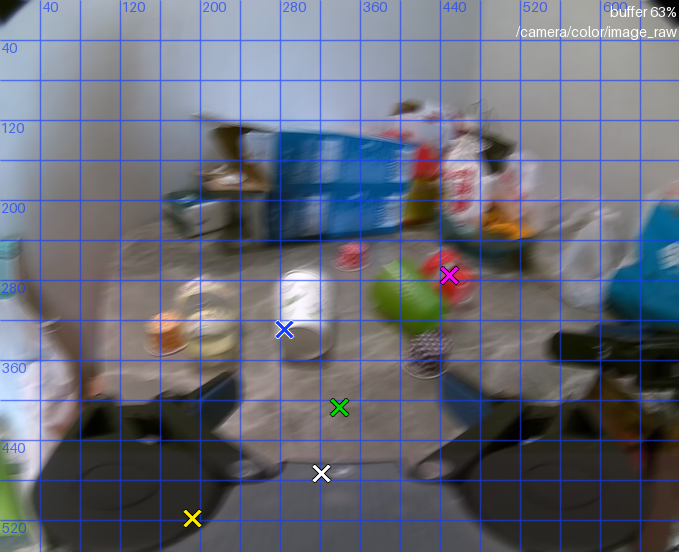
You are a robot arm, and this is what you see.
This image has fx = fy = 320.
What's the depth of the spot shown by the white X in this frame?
Roughly 60mm.

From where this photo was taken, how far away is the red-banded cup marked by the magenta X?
About 419mm from the camera.

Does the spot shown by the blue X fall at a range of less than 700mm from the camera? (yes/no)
yes

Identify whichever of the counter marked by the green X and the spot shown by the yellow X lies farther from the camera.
The counter marked by the green X, I'd say.

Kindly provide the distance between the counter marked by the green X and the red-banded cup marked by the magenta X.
Straight line: 246mm.

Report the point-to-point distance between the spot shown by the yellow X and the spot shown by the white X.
approx 29mm

